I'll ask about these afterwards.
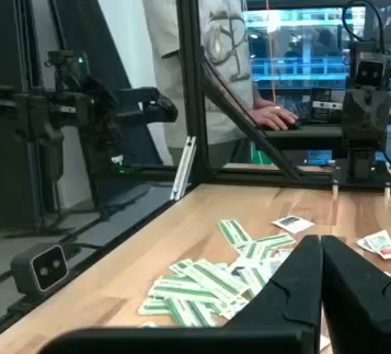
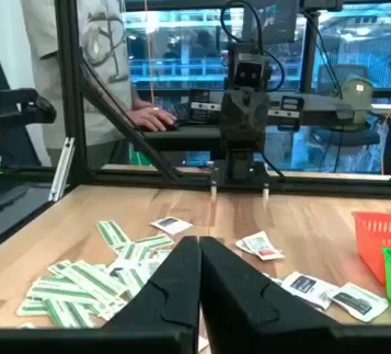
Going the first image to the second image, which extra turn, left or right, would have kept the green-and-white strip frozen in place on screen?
Left.
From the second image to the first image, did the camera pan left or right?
Left.
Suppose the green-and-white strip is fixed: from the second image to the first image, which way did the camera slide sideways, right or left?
Left.
